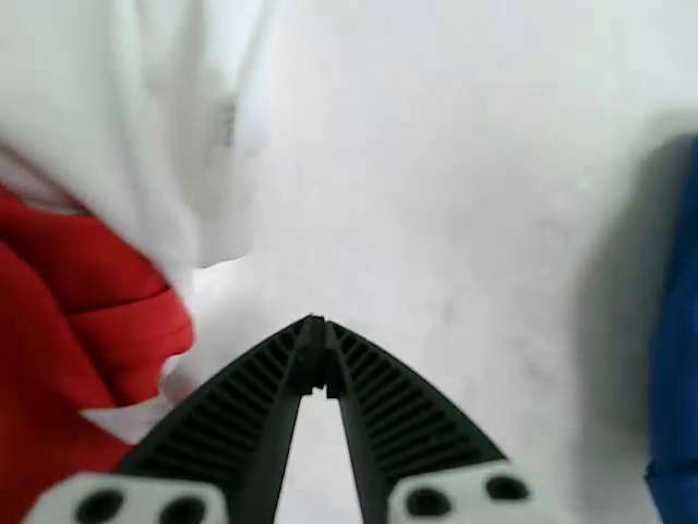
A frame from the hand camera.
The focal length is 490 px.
Estimate the camera's range to the spot at pixel <557, 477>. (Unit: inches) A rough figure will do. Answer in JSON.
Answer: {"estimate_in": 8}
Could you check which is nearer to the camera, the spot at pixel <568, 499> or the spot at pixel <31, 209>? Answer in JSON.
Answer: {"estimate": "spot at pixel <31, 209>"}
Say the depth of the spot at pixel <319, 498>. (Unit: inches) A rough figure will do. Answer in JSON.
Answer: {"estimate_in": 8}
Say which is more distant from the camera: the spot at pixel <682, 25> or the spot at pixel <55, 306>. Answer in JSON.
Answer: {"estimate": "spot at pixel <682, 25>"}
Give me the direct distance from the spot at pixel <568, 499> to the spot at pixel <319, 498>. (Unit: inches) A rough figure will do. Answer in JSON.
Answer: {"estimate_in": 4}
Estimate the camera's range to the spot at pixel <624, 96>. (Unit: inches) A rough figure will do. Answer in JSON.
Answer: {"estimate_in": 5}
How far is the spot at pixel <31, 209> from the spot at pixel <557, 477>, in inches? A rough figure will do. Answer in JSON.
Answer: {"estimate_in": 8}
